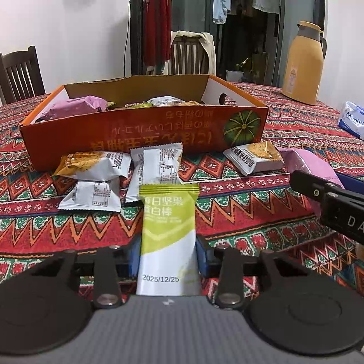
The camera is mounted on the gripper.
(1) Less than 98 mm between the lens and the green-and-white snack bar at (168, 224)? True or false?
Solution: false
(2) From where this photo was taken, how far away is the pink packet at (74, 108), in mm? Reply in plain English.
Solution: The camera sees the pink packet at (74, 108) at a depth of 225 mm.
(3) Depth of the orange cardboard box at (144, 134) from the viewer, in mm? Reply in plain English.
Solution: The orange cardboard box at (144, 134) has a depth from the camera of 244 mm.
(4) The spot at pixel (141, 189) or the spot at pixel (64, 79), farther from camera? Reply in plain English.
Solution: Of the spot at pixel (141, 189) and the spot at pixel (64, 79), the camera is farther from the spot at pixel (64, 79).
